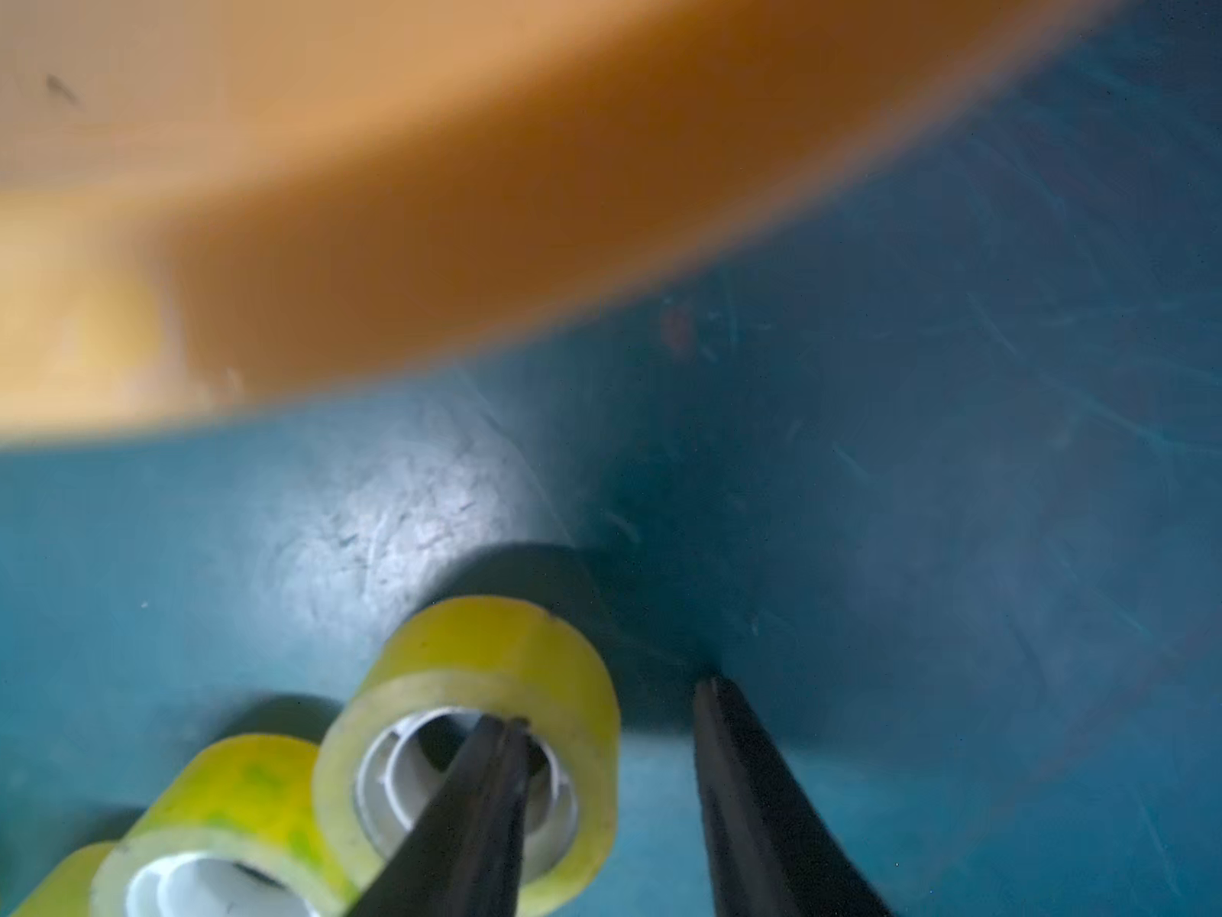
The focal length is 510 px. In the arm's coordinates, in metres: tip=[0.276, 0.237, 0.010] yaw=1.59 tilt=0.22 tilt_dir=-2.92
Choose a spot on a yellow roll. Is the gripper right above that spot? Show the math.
Yellow roll: pixel (67, 886)
Spot straight below the gripper: (598, 737)
Offset right in the picture ~ -0.108 m
Offset up in the picture ~ -0.034 m
Picture right, in the arm's axes = (cos(yaw), sin(yaw)) = (cos(1.59), sin(1.59)) = (-0.019, 1.000)
Picture up, in the arm's axes = (-sin(yaw), cos(yaw)) = (-1.000, -0.019)
Move = offset right * picture right + offset up * picture up = -0.108 * (-0.019, 1.000) + (-0.034) * (-1.000, -0.019) = (0.036, -0.107) m
Goal = tip + move = (0.276, 0.237) + (0.036, -0.107) = (0.312, 0.130) m
Distance to move = sqrt(0.036**2 + (-0.107)**2) = 0.113 m
Lined up (within 0.02 m)? 0.113 >= 0.02, so no
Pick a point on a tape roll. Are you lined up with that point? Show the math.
Tape roll: pixel (485, 654)
Spot straight below the gripper: (598, 737)
Offset right in the picture ~ -0.016 m
Offset up in the picture ~ 0.026 m
Picture right, in the arm's axes = (cos(yaw), sin(yaw)) = (cos(1.59), sin(1.59)) = (-0.019, 1.000)
Picture up, in the arm's axes = (-sin(yaw), cos(yaw)) = (-1.000, -0.019)
Move = offset right * picture right + offset up * picture up = -0.016 * (-0.019, 1.000) + 0.026 * (-1.000, -0.019) = (-0.026, -0.016) m
Goal = tip + move = (0.276, 0.237) + (-0.026, -0.016) = (0.250, 0.221) m
Distance to move = sqrt((-0.026)**2 + (-0.016)**2) = 0.031 m
Lined up (within 0.02 m)? 0.031 >= 0.02, so no
